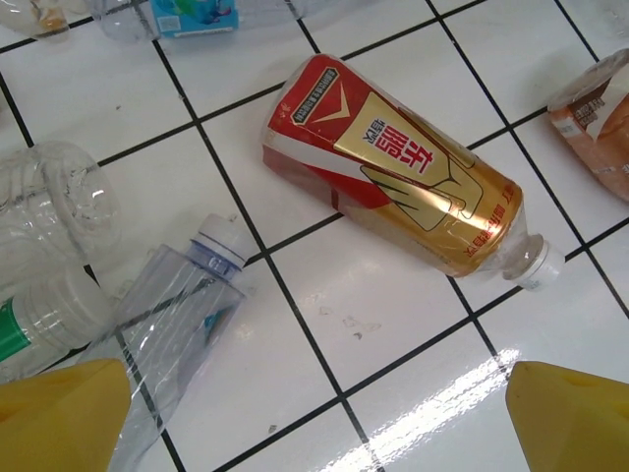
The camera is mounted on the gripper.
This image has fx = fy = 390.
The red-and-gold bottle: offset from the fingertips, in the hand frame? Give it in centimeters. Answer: right 4.4cm, up 1.2cm, forward 12.2cm
